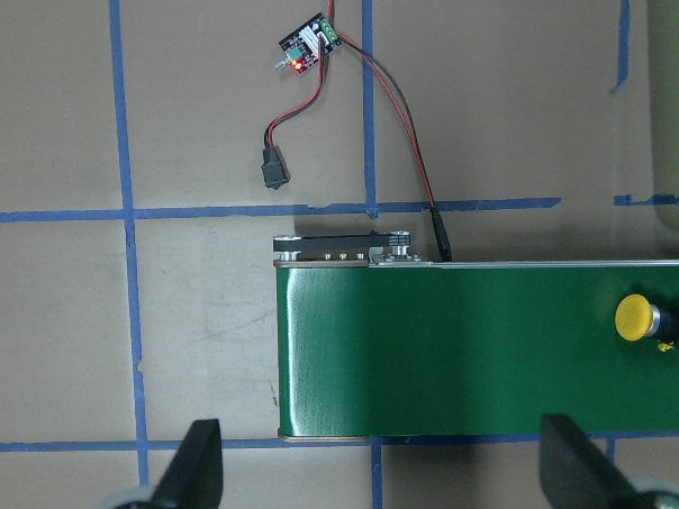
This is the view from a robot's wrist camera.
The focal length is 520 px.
sideways offset the yellow button @ (633, 315) vs gripper
23 cm to the right.
What is the forward (approach-axis) distance from the jaw tips to the yellow button @ (633, 315)?
~27 cm.
